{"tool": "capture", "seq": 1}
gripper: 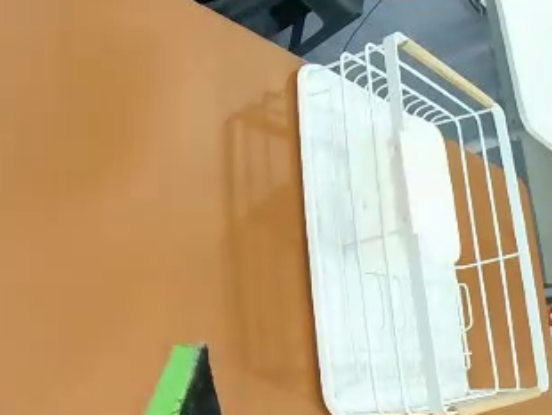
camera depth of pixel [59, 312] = 471 mm
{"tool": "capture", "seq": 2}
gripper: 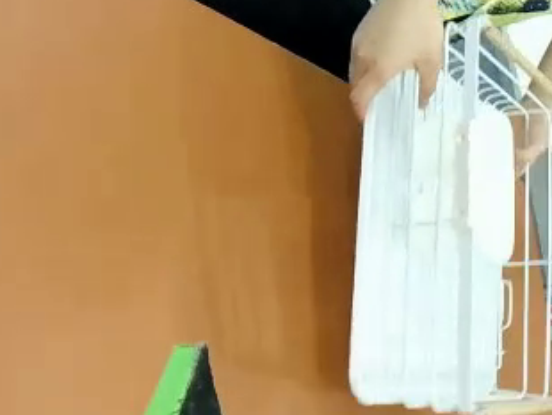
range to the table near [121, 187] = 545 mm
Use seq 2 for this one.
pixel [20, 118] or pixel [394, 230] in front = pixel [20, 118]
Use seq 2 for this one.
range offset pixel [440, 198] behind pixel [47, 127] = 122 mm
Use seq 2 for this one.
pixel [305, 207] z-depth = 723 mm
